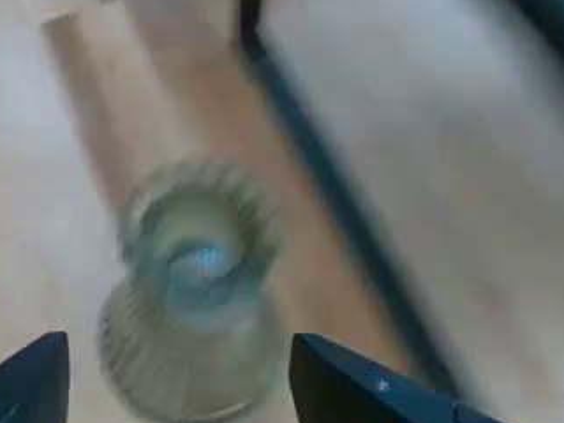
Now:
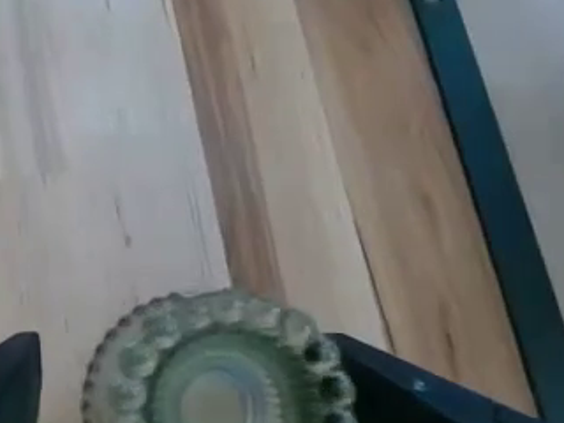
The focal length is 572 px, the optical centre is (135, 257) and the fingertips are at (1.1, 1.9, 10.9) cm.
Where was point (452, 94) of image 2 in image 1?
[301, 131]
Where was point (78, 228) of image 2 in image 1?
[12, 278]
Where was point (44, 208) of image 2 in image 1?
out of view
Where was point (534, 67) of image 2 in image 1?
[360, 98]
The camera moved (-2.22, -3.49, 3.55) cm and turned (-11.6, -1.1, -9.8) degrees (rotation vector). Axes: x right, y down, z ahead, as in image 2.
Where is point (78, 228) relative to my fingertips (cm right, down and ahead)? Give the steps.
In image 1: (12, 278)
Lens distortion: small
With the camera's turn undone = (12, 278) rotated by (11.6, 1.1, 9.8) degrees = (30, 141)
Shift in y = 141 - 228 = -87 px
Pixels from centre = 141 - 257 = -116 px
Depth = (focal length * move down - pixels from centre * move ahead) / shift = (572 * (-3.49) - (-116) * 3.55) / (-87) = (-1996.28 - (-411.8)) / (-87) = -1584.48 / (-87) = 18.2 cm
Right of the camera = (x - centre x) * depth / focal length = (78 - 135) * 18.2 / 572 = -1.8 cm
Down from the camera = (y - centre y) * depth / focal length = (228 - 257) * 18.2 / 572 = -0.9 cm
From the fingertips = (right, down, depth) - fingertips = (-1.8, -0.9, 18.2) - (1.1, 1.9, 10.9) = (-2.9, -2.8, 7.3) cm
Between the fingers? no
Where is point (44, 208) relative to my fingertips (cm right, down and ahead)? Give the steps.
In image 1: out of view, so can't triangulate
Depth: about 19.0 cm
Right of the camera = (x - centre x) * depth / focal length = (44 - 135) * 19.0 / 572 = -3.0 cm
Down from the camera = (y - centre y) * depth / focal length = (208 - 257) * 19.0 / 572 = -1.6 cm
From the fingertips = (right, down, depth) - fingertips = (-3.0, -1.6, 19.0) - (1.1, 1.9, 10.9) = (-4.1, -3.5, 8.1) cm
Between the fingers? no
